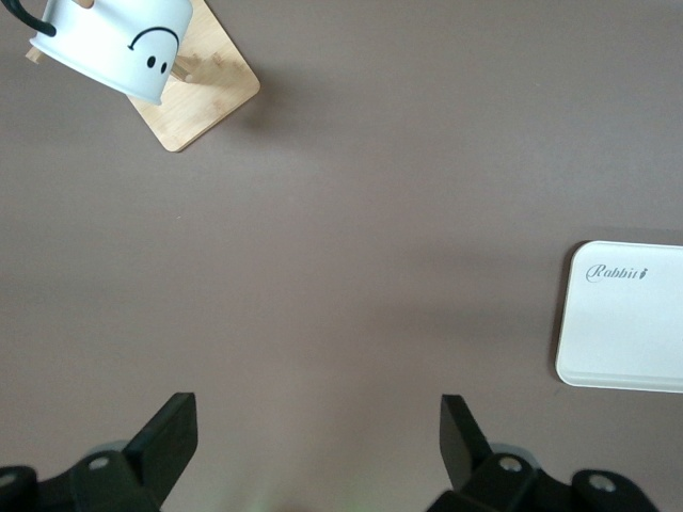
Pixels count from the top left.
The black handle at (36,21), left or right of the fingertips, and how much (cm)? Left 18.8 centimetres
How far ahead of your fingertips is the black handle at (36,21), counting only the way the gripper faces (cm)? 11.8 centimetres
